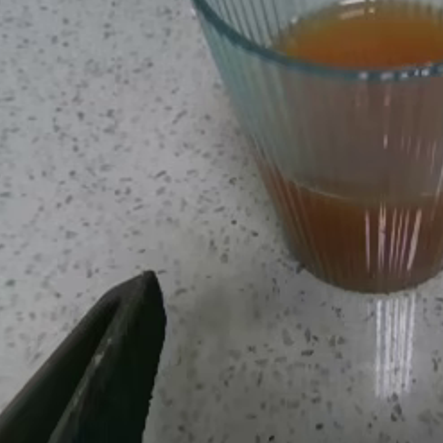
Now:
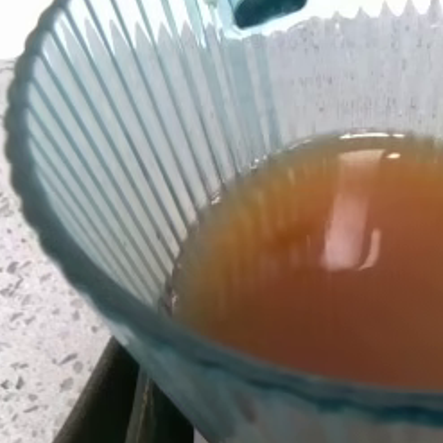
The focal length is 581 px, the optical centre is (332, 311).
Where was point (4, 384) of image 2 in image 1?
[117, 192]
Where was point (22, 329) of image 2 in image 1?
[124, 155]
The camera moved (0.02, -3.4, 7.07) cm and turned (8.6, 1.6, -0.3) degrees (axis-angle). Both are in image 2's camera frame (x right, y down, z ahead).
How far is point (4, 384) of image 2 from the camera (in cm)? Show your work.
Same point in image 1: (117, 192)
Lens distortion: small
Without the rotation = (117, 192) rotated by (-8.6, -1.6, 0.3) degrees = (103, 279)
Parallax in y = 279 - 384 = -105 px
Pixels from centre = 279 - 311 = -32 px
Depth = (focal length * move down - pixels from centre * move ahead) / parallax = (581 * (-3.4) - (-32) * 7.07) / (-105) = (-1975.4 - (-226.24)) / (-105) = -1749.16 / (-105) = 16.7 cm
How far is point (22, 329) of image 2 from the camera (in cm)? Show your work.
Same point in image 1: (124, 155)
Lens distortion: small
Without the rotation = (124, 155) rotated by (-8.6, -1.6, 0.3) degrees = (112, 243)
Parallax in x = 112 - 22 = 90 px
Pixels from centre = 112 - 332 = -220 px
Depth = (focal length * move right - pixels from centre * move ahead) / parallax = (581 * 0.02 - (-220) * 7.07) / 90 = (11.62 - (-1555.4)) / 90 = 1567.02 / 90 = 17.4 cm
